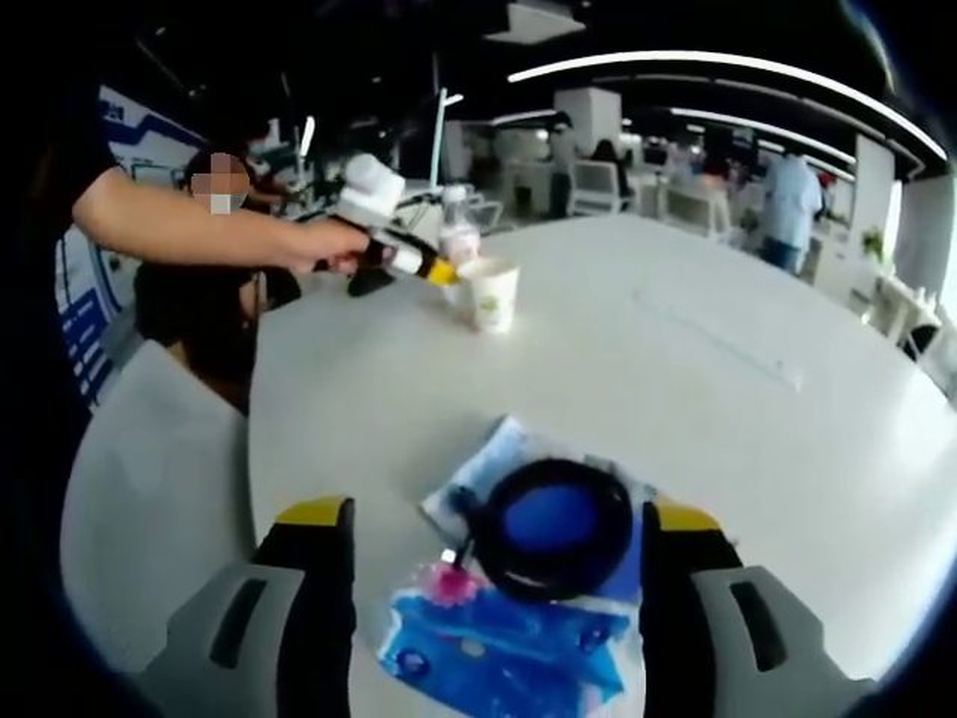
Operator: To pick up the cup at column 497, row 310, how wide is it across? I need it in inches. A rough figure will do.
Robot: Approximately 2 in
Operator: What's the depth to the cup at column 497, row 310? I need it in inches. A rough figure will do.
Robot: Approximately 15 in
